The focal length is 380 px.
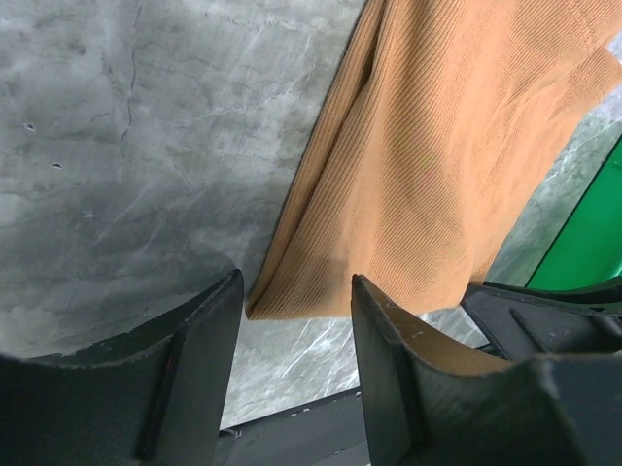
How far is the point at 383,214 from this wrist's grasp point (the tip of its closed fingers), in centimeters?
4.9

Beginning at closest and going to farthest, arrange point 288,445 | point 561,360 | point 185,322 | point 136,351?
point 561,360 → point 136,351 → point 185,322 → point 288,445

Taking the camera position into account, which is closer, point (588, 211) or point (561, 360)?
point (561, 360)

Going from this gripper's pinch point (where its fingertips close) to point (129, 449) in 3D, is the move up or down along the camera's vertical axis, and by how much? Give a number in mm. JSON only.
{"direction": "down", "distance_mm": 20}

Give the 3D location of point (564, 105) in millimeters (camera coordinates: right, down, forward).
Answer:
(142, -73, 210)

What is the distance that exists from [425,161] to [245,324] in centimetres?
10.3

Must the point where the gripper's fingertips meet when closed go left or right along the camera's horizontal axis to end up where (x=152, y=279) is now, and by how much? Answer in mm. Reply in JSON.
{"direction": "left", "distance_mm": 47}

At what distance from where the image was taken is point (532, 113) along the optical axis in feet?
0.631

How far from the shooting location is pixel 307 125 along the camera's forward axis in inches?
5.36

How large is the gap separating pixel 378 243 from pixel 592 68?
0.495 ft

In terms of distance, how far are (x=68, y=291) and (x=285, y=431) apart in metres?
0.175

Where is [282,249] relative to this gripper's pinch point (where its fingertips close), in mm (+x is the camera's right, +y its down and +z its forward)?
(-5, -12, 5)

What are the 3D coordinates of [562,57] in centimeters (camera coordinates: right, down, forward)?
(10.8, -7.6, 16.0)

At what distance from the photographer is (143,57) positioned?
0.313 feet

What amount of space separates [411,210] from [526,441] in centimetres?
13.6

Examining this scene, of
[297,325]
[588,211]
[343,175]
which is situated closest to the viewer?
[343,175]

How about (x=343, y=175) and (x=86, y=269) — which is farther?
(x=343, y=175)

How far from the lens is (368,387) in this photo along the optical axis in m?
0.103

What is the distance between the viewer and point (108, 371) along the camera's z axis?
5.3cm

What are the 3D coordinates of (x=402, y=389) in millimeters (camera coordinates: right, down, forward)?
(16, 27, 65)

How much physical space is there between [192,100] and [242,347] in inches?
4.43

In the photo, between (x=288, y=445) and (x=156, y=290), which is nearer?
(x=156, y=290)

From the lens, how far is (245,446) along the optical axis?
0.218 m

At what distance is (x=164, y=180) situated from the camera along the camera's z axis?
4.50 inches

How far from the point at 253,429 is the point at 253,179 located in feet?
0.506

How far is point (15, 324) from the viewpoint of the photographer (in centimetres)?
10.8

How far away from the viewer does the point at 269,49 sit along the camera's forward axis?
0.373 ft
